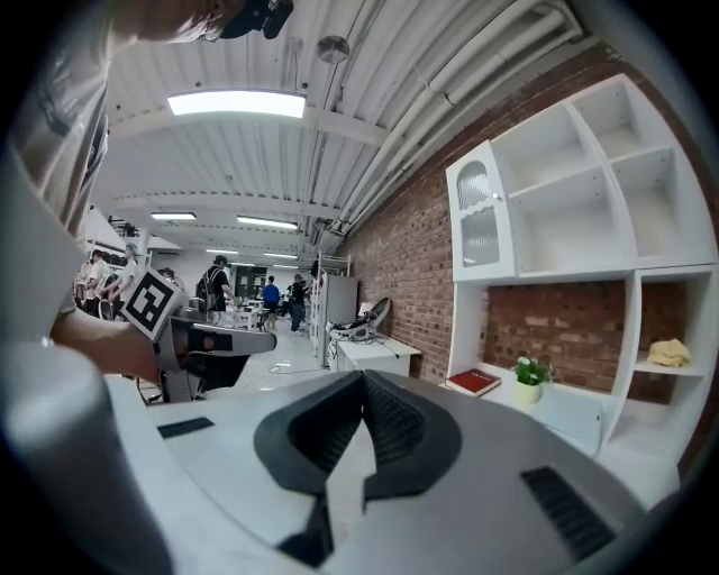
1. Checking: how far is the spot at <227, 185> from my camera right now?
2.235m
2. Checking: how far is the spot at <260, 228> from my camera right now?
3.912m
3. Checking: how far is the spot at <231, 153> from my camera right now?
1.551m
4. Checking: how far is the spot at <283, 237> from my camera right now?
4.413m
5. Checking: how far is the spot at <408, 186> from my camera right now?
1.718m
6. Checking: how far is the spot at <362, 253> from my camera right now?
2.937m
